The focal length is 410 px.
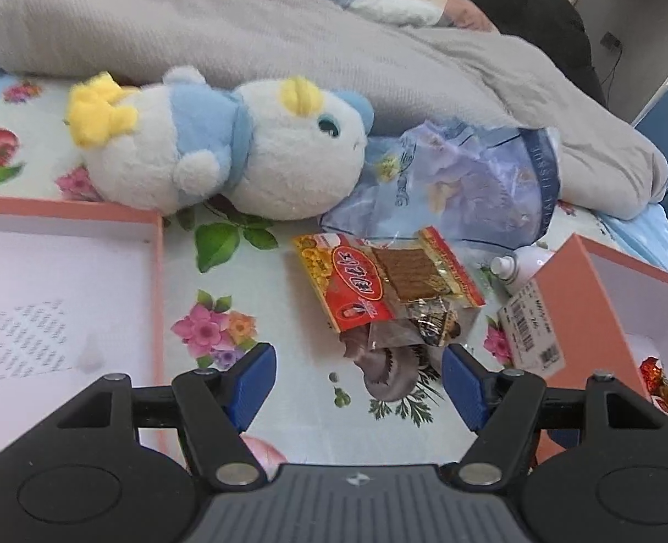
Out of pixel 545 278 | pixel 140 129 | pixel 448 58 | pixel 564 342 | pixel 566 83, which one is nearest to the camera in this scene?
pixel 140 129

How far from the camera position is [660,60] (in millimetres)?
1340

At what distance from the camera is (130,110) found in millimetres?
241

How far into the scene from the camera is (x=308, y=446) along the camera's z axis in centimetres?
24.3

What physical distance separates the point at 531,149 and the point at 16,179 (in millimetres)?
491

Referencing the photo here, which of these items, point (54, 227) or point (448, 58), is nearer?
point (54, 227)

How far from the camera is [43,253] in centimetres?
24.2

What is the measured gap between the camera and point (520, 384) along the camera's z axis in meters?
0.093

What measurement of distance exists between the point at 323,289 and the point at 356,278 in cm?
2.7

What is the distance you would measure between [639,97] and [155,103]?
2186 mm

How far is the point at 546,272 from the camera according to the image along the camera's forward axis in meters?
0.327

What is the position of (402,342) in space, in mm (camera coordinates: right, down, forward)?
(50, 53, 299)

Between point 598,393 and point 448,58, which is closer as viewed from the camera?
point 598,393

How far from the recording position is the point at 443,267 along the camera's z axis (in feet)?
1.123

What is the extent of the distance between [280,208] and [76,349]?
17.8 centimetres

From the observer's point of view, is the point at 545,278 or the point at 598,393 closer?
the point at 598,393

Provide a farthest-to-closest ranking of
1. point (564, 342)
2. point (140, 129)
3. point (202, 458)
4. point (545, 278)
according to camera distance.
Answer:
1. point (545, 278)
2. point (564, 342)
3. point (140, 129)
4. point (202, 458)

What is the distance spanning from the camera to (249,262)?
12.38 inches

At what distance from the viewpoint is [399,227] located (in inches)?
14.51

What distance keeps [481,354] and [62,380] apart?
0.325 m

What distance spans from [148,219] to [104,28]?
240 millimetres

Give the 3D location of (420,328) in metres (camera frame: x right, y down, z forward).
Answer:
(0.063, 0.042, 0.298)

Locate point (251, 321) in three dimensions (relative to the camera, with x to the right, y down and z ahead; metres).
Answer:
(-0.058, 0.035, 0.286)
